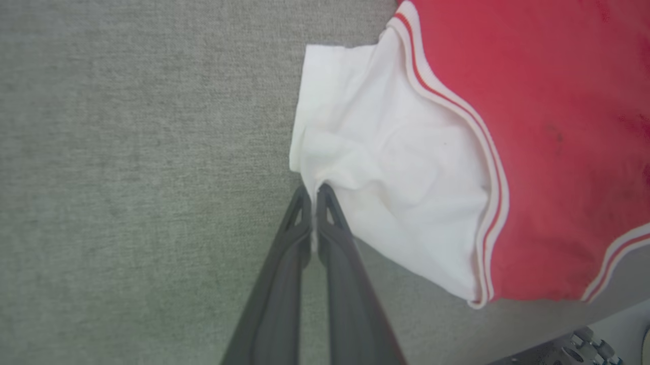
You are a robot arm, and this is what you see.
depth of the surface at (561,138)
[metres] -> Roughly 0.154 metres.
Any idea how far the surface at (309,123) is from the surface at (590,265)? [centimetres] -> About 19.4 centimetres.
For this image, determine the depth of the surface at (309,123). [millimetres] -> The camera is 120 millimetres from the surface at (309,123).
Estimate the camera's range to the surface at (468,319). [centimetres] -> The surface at (468,319) sits about 14.0 centimetres away.
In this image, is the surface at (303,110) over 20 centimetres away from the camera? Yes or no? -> No
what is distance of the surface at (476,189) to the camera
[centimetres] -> It's about 13.3 centimetres away.
